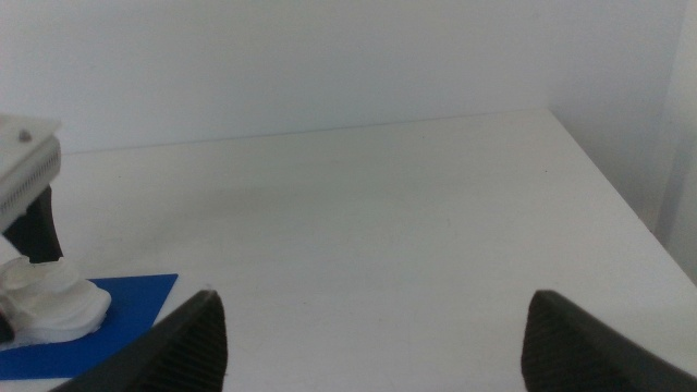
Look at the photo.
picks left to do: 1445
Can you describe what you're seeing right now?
I see a mostly empty white surface with pale walls behind it, a rounded white object on a blue mat at the left beneath part of a machine, and two dark gripper fingers at the bottom.
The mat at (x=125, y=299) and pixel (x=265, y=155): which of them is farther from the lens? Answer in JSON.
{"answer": "pixel (x=265, y=155)"}
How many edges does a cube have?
Twelve edges
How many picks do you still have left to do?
1445 picks
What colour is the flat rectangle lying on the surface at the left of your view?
It is blue.
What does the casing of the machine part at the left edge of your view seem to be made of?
It seems to be made of plastic.
